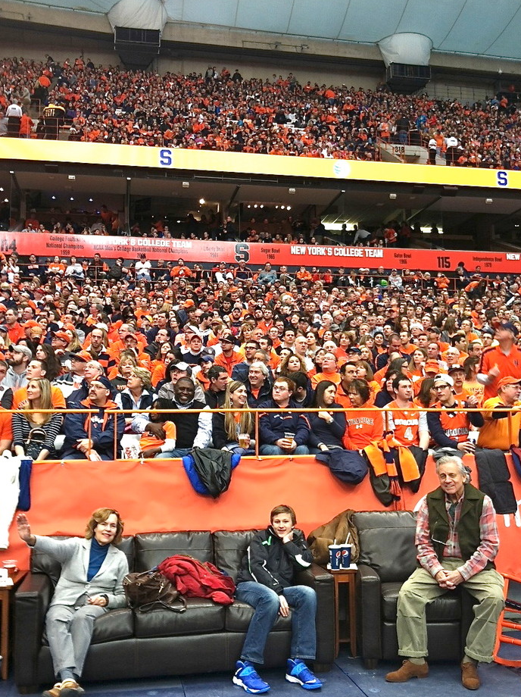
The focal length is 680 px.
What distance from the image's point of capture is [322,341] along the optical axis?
11761 millimetres

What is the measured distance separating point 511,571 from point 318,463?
206 centimetres

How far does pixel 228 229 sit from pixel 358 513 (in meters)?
19.2

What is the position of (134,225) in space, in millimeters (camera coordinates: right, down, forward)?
(-5082, -4961, 27454)

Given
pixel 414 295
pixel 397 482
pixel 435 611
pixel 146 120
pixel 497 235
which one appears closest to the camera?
pixel 435 611

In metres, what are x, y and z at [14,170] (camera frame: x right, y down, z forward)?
(-8.15, -5.87, 22.53)

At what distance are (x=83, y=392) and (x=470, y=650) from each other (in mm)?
4091

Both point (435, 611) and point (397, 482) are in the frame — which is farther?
point (397, 482)

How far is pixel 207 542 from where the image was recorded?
5.56m

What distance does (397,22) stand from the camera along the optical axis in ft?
99.5

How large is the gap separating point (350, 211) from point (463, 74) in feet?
36.1

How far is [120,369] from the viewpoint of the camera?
7.51 meters

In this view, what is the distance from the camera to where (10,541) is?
542 centimetres

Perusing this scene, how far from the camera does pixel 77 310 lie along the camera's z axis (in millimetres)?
12559

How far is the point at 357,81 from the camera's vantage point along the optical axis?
108ft

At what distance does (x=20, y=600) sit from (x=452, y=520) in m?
3.04

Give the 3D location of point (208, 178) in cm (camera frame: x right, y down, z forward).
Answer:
(-181, -592, 2375)

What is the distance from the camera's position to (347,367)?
22.8 ft

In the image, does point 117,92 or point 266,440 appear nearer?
point 266,440

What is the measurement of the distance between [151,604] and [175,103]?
24.1 metres

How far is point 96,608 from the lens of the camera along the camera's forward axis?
4636 mm

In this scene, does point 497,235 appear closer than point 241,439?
No

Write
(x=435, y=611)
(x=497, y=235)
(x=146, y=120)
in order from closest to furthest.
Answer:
(x=435, y=611) → (x=146, y=120) → (x=497, y=235)
